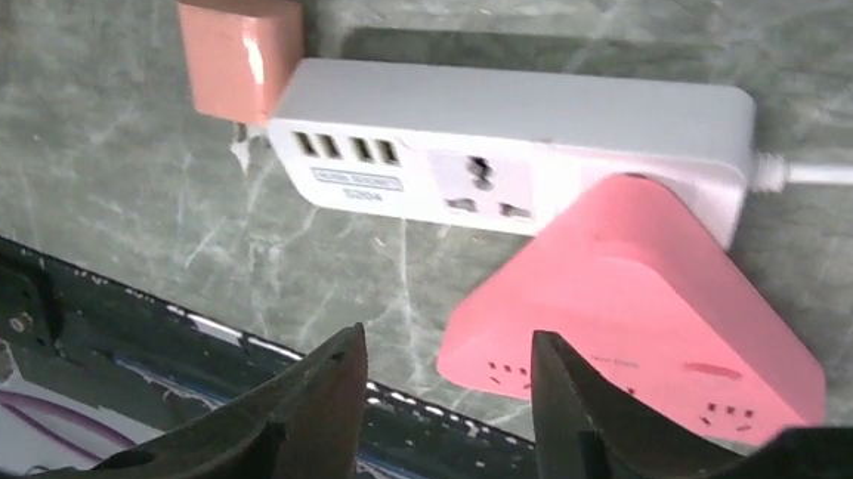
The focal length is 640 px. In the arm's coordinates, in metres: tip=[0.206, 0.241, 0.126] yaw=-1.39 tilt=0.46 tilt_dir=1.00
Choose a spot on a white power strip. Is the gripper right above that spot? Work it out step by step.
White power strip: pixel (501, 145)
Where the gripper would land: (538, 196)
Offset right in the image ≈ -0.011 m
Offset up in the image ≈ 0.018 m
Image right, in the arm's axes = (cos(yaw), sin(yaw)) = (cos(-1.39), sin(-1.39)) = (0.180, -0.984)
Image up, in the arm's axes = (-sin(yaw), cos(yaw)) = (0.984, 0.180)
Move = offset right · image right + offset up · image up = -0.011 · (0.180, -0.984) + 0.018 · (0.984, 0.180) = (0.016, 0.014) m
New position = tip + move = (0.206, 0.241) + (0.016, 0.014) = (0.222, 0.255) m
Length of the move = √(0.016² + 0.014²) = 0.021 m
Lined up (within 0.02 m)? 0.021 ≥ 0.02, so no
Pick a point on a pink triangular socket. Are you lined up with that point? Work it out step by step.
Pink triangular socket: pixel (634, 300)
Where the gripper would land: (538, 196)
Offset right in the image ≈ 0.037 m
Offset up in the image ≈ -0.018 m
Image right, in the arm's axes = (cos(yaw), sin(yaw)) = (cos(-1.39), sin(-1.39)) = (0.180, -0.984)
Image up, in the arm's axes = (-sin(yaw), cos(yaw)) = (0.984, 0.180)
Move = offset right · image right + offset up · image up = 0.037 · (0.180, -0.984) + (-0.018) · (0.984, 0.180) = (-0.011, -0.040) m
New position = tip + move = (0.206, 0.241) + (-0.011, -0.040) = (0.195, 0.201) m
Length of the move = √((-0.011)² + (-0.040)²) = 0.041 m
Lined up (within 0.02 m)? 0.041 ≥ 0.02, so no
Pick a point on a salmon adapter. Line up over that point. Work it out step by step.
Salmon adapter: pixel (235, 53)
Where the gripper would land: (538, 196)
Offset right in the image ≈ -0.117 m
Offset up in the image ≈ 0.035 m
Image right, in the arm's axes = (cos(yaw), sin(yaw)) = (cos(-1.39), sin(-1.39)) = (0.180, -0.984)
Image up, in the arm's axes = (-sin(yaw), cos(yaw)) = (0.984, 0.180)
Move = offset right · image right + offset up · image up = -0.117 · (0.180, -0.984) + 0.035 · (0.984, 0.180) = (0.013, 0.121) m
New position = tip + move = (0.206, 0.241) + (0.013, 0.121) = (0.219, 0.362) m
Length of the move = √(0.013² + 0.121²) = 0.122 m
Lined up to begin with (within 0.02 m)? 0.122 ≥ 0.02, so no
